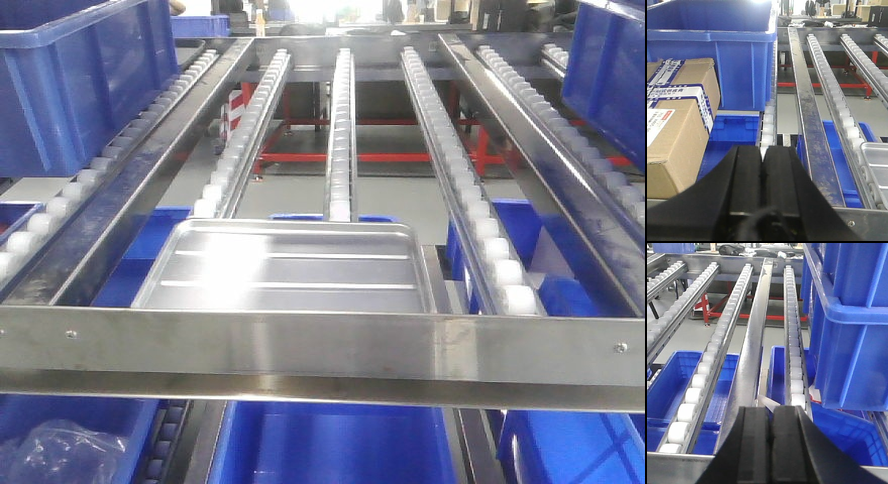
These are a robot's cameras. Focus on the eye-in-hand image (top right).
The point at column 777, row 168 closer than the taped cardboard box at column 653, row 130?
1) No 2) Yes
2
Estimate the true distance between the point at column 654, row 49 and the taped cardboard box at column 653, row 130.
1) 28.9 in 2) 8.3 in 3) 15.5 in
2
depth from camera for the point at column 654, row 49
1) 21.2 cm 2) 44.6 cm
2
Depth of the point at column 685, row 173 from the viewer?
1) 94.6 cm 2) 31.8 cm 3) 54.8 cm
2
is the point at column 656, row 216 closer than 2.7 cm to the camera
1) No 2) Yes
1
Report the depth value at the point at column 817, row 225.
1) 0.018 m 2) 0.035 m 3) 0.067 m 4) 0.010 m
3
